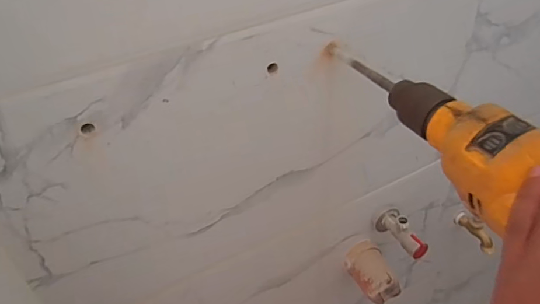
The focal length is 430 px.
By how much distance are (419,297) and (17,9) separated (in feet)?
2.76

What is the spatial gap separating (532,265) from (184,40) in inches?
12.32

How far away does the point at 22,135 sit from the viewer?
14.63 inches

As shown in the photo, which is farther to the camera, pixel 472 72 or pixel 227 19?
pixel 472 72

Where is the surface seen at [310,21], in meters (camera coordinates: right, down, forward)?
(0.043, -0.136, 0.432)

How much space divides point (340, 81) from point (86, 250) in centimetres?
33.3

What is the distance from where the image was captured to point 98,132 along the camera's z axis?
0.40m

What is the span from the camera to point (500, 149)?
0.27 meters

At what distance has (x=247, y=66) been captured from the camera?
43.0cm

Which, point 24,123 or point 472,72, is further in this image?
point 472,72

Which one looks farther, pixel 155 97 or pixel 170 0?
pixel 155 97

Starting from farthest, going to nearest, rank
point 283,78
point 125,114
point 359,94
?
point 359,94
point 283,78
point 125,114

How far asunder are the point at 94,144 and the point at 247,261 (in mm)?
315

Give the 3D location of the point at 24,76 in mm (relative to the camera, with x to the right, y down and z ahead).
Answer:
(-198, -62, 348)

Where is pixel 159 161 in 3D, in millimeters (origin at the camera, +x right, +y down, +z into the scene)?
(-114, 9, 448)

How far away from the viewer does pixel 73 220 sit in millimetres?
436

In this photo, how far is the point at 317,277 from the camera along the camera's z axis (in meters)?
0.68

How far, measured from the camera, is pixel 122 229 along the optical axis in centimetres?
47.5

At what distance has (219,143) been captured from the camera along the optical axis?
1.539 ft

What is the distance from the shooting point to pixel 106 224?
1.510 feet

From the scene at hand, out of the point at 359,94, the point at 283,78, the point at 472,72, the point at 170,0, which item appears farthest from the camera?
the point at 472,72

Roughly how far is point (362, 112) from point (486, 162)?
0.26 meters

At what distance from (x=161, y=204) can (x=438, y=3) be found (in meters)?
0.40
